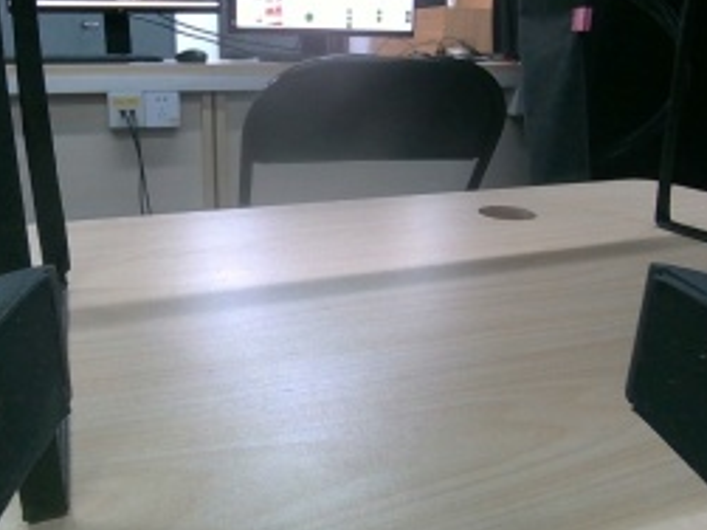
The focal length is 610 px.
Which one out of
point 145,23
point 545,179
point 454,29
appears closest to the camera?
point 545,179

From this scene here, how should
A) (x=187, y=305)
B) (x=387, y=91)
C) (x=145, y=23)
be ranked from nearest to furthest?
(x=187, y=305) < (x=387, y=91) < (x=145, y=23)

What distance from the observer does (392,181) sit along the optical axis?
168.0 cm

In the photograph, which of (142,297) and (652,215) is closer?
(142,297)

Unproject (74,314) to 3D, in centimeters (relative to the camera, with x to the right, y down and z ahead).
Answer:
(-15.2, 2.7, 31.8)

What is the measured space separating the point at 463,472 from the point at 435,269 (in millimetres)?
206

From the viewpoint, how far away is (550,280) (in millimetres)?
395

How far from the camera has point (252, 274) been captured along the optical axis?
1.260 feet

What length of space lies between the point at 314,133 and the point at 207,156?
640 millimetres

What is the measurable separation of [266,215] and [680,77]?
34.4cm

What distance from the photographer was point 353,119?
0.966 m

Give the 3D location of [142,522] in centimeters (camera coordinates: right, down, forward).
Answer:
(-6.4, 7.8, 18.1)

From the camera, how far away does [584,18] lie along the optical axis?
1431mm

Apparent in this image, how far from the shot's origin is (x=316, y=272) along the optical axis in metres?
0.393

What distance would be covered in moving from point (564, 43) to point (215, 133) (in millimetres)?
860

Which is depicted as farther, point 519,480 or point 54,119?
point 54,119

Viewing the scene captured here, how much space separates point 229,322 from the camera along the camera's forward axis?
0.317m

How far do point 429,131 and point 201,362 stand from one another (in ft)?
2.685

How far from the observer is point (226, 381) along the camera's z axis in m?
0.261

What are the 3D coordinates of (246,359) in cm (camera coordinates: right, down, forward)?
(-5.0, 4.4, 28.1)

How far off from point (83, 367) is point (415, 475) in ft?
0.502

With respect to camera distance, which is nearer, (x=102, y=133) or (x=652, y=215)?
(x=652, y=215)

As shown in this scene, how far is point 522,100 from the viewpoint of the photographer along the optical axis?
5.731 feet
